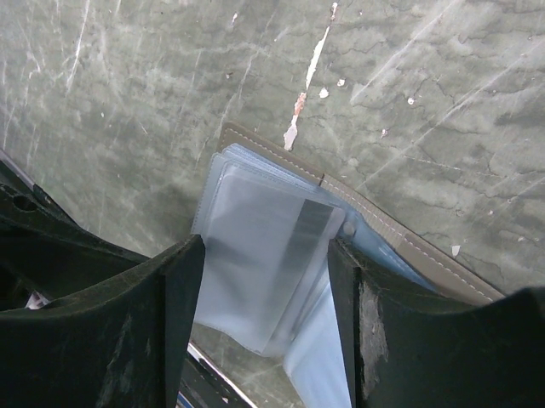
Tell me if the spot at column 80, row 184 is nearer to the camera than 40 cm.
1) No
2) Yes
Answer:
2)
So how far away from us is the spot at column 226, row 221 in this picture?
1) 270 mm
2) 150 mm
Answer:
2)
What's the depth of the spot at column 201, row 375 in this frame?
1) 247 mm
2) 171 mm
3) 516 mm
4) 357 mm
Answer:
1)
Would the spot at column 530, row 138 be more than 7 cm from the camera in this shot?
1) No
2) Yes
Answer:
2)
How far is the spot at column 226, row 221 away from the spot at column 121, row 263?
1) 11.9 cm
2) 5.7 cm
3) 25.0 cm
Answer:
2)
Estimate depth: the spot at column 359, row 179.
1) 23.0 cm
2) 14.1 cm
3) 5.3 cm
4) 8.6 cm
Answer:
2)
